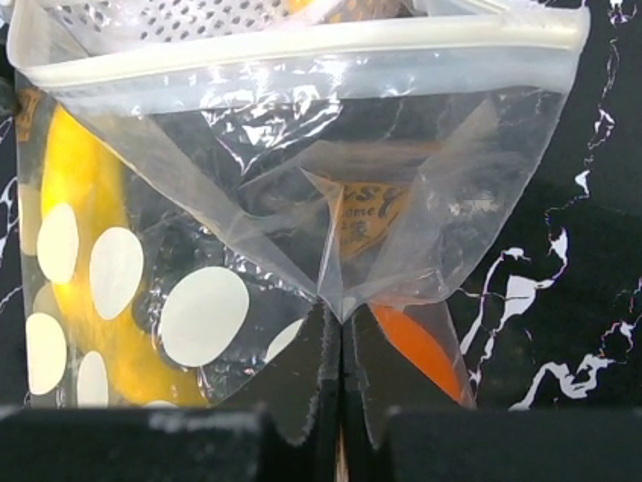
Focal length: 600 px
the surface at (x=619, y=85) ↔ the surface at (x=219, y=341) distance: 0.23 m
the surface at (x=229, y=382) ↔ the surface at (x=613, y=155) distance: 0.21 m
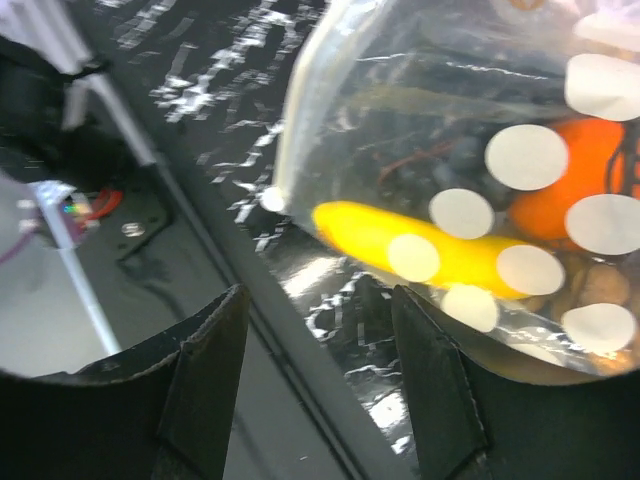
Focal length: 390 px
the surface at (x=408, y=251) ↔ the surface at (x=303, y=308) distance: 0.14 m
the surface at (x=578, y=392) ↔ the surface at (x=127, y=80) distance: 0.50 m
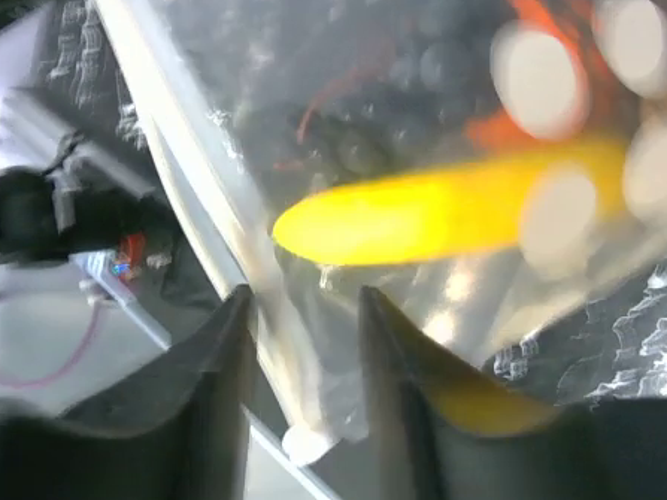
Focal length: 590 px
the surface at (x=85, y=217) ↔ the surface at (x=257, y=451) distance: 0.27 m
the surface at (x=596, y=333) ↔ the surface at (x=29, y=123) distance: 0.71 m
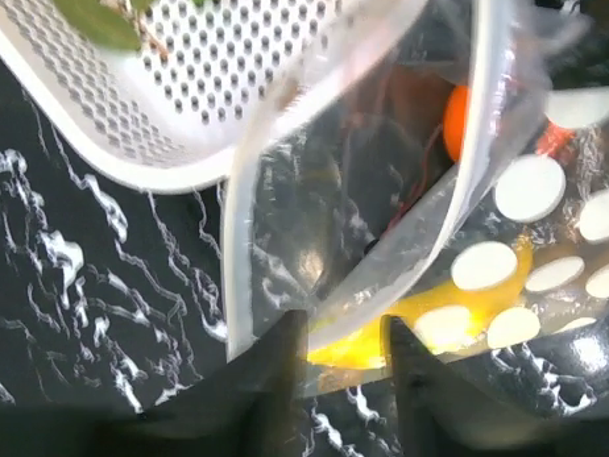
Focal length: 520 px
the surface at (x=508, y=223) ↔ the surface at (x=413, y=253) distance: 0.04 m
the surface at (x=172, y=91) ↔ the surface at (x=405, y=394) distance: 0.33 m
